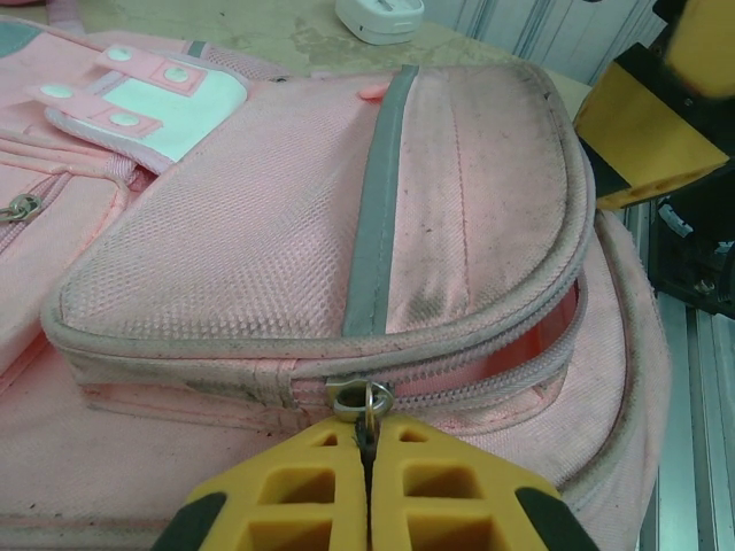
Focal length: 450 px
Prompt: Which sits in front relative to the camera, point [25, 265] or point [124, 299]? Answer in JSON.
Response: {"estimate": "point [124, 299]"}

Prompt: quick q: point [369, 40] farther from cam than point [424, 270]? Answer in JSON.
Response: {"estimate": true}

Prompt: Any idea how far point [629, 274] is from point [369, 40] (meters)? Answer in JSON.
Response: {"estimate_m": 0.46}

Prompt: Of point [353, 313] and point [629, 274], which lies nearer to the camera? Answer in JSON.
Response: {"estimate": "point [353, 313]"}

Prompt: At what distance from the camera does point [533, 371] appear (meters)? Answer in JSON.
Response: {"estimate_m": 0.11}

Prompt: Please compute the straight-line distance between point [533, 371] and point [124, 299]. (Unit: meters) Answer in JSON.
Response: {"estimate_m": 0.11}

